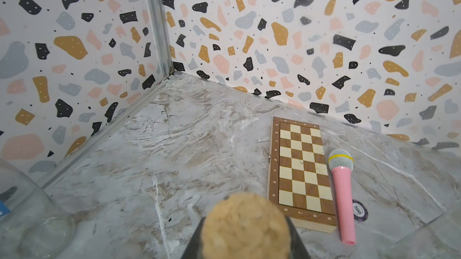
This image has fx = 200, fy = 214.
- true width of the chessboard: 5.1 inches
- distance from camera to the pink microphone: 16.4 inches
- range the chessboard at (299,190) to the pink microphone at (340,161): 4.5 inches
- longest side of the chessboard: 9.2 inches
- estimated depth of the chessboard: 14.7 inches
